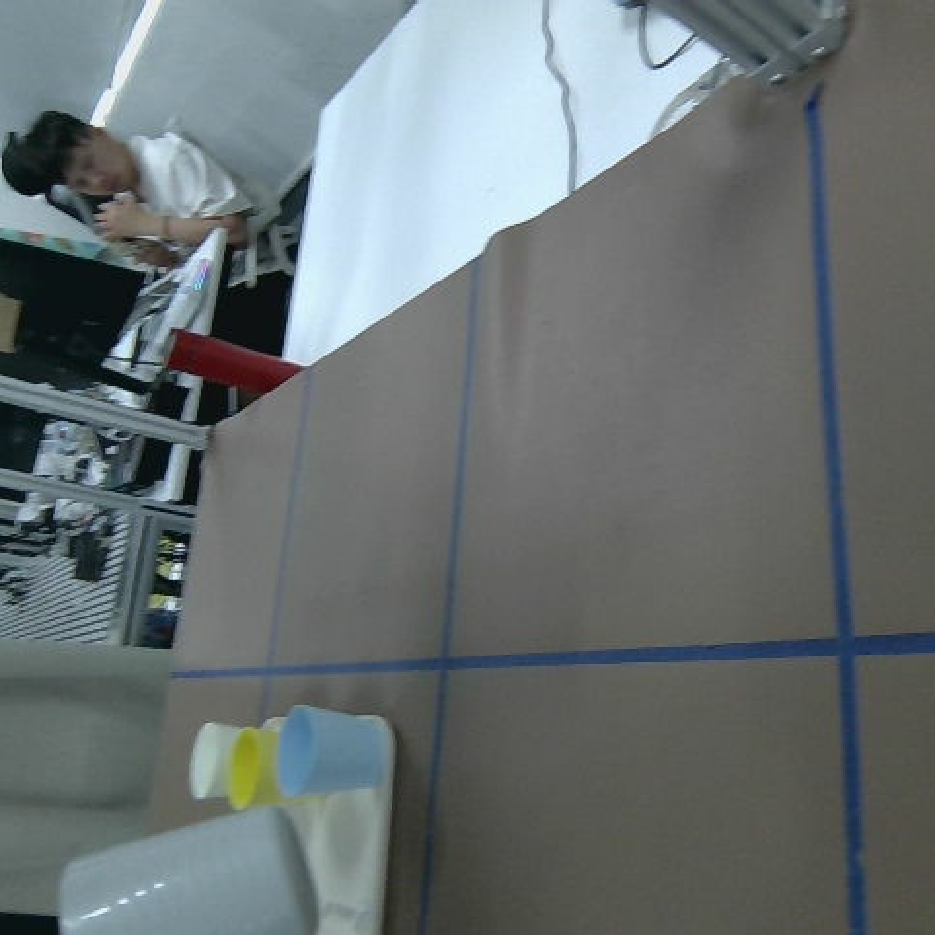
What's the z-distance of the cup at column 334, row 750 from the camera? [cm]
about 76.3cm
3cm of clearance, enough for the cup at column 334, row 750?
no
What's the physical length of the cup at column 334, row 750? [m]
about 0.102m
